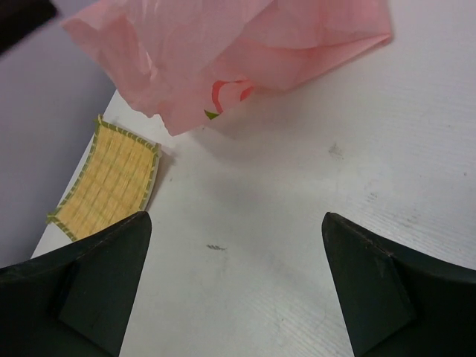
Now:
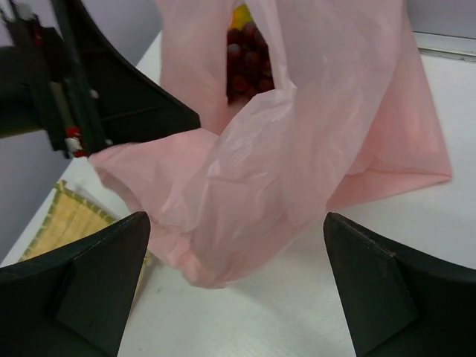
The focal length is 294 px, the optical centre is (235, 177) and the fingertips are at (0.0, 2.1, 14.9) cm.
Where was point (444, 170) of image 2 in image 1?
[384, 29]
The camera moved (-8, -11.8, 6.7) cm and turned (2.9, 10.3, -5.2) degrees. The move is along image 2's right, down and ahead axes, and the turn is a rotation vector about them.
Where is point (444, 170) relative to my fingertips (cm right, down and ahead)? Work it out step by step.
In image 1: (384, 29)
Lens distortion: small
Without the rotation = (384, 29) rotated by (-2.9, -10.3, 5.2) degrees = (331, 67)
Disparity in x = 331 - 444 = -113 px
Pixels from centre = 331 - 235 = 96 px
Depth = (focal length * move right - pixels from centre * move ahead) / disparity = (294 * (-8) - 96 * 6.7) / (-113) = (-2352 - 643.2) / (-113) = -2995.2 / (-113) = 26.5 cm
Right of the camera ≈ 19.1 cm
Down from the camera ≈ -0.6 cm
From the fingertips = (right, down, depth) - fingertips = (19.1, -0.6, 26.5) - (0.0, 2.1, 14.9) = (19.1, -2.7, 11.6) cm
Would closing now pinch that exact spot? no
